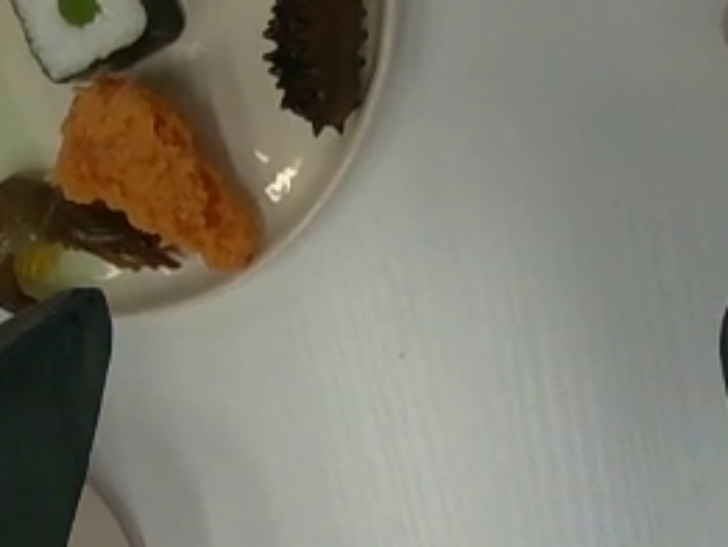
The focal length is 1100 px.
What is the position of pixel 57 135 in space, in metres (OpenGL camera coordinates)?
(-0.101, 0.046, -0.363)

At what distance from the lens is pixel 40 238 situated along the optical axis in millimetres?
361

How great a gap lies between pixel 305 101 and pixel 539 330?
0.317 feet

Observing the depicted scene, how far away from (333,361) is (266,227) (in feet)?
0.156

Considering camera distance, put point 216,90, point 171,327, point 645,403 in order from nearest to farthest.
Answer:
point 645,403, point 216,90, point 171,327

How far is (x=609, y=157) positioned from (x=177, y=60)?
138 millimetres

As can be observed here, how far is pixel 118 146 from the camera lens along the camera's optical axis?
320 millimetres

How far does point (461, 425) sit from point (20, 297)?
152 millimetres

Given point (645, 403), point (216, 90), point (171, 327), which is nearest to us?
point (645, 403)

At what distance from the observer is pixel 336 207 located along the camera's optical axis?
34.1 cm

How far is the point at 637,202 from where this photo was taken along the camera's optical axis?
1.016 ft

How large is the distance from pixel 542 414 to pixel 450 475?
0.036 meters

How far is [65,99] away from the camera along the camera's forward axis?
359mm

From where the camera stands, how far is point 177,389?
1.220ft

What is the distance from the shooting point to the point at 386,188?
1.099 feet

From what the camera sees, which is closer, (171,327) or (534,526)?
(534,526)

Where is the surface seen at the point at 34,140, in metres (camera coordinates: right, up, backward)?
(-0.109, 0.044, -0.367)

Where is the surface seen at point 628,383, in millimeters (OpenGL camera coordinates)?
(78, -32, -320)

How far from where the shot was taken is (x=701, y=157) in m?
0.302

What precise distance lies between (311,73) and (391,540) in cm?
15.0

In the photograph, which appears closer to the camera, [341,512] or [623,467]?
[623,467]

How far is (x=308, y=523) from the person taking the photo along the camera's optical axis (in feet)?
1.193
